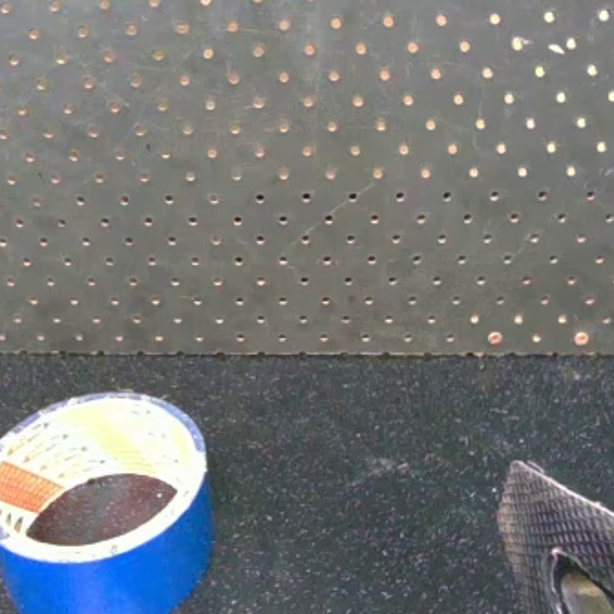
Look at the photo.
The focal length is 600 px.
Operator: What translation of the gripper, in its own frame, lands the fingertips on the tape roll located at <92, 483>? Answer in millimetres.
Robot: left: 69 millimetres, down: 150 millimetres, forward: 141 millimetres
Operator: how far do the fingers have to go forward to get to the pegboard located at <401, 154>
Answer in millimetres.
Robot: 240 millimetres
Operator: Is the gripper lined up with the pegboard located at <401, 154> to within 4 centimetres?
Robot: no
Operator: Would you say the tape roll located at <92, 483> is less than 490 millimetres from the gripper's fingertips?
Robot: yes
